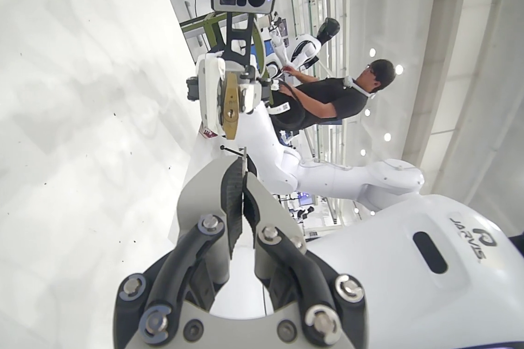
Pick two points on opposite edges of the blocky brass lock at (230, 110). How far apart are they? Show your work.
Actual size ~ 5.3 cm
Edges: (230, 72), (230, 139)
Size in pixels = 139 - 72 = 67 px
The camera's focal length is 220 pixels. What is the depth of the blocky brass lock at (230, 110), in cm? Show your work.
Depth = focal length * actual size / size in pixels = 220 * 5.3 / 67 = 17.4 cm
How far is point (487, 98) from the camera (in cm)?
331.4
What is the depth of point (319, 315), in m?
0.060
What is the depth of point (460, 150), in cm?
404.5
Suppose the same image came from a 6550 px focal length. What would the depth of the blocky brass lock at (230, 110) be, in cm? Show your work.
Depth = focal length * actual size / size in pixels = 6550 * 5.3 / 67 = 518.1 cm
